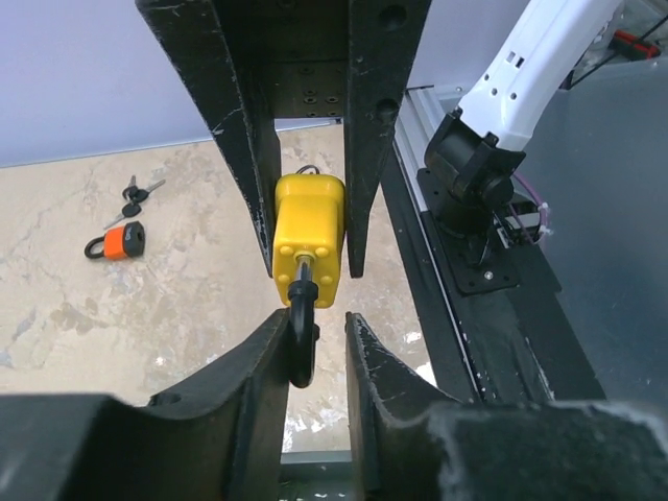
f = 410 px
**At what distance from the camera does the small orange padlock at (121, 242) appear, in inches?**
19.6 inches

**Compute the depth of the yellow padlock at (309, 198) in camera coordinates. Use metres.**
0.157 metres

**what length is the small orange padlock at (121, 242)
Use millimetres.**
76 millimetres

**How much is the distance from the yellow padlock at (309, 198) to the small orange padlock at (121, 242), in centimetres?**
42.7 centimetres

